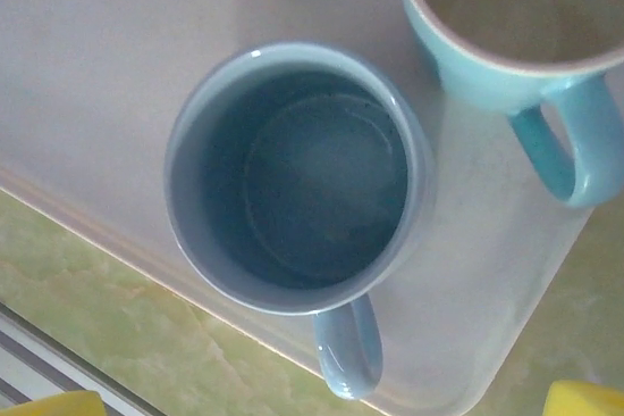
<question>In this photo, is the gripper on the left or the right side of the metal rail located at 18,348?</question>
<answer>Right</answer>
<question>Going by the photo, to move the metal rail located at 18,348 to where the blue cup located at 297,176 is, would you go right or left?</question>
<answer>Right</answer>
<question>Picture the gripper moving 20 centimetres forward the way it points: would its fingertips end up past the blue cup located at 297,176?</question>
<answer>Yes</answer>
